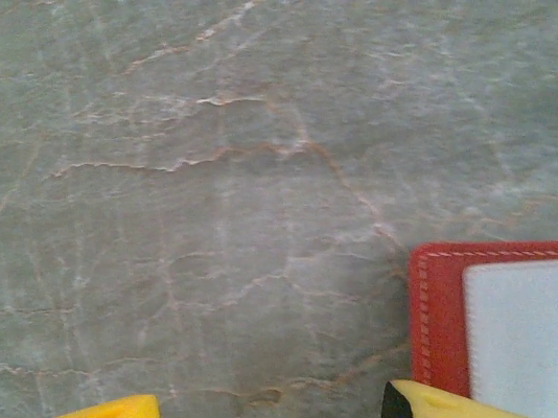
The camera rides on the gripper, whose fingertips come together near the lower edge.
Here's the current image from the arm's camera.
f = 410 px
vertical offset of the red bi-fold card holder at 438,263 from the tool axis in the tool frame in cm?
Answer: Up: 2.0 cm.
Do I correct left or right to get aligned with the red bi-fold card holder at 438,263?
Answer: Right.
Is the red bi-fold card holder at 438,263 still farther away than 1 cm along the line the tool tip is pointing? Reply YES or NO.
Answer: YES.
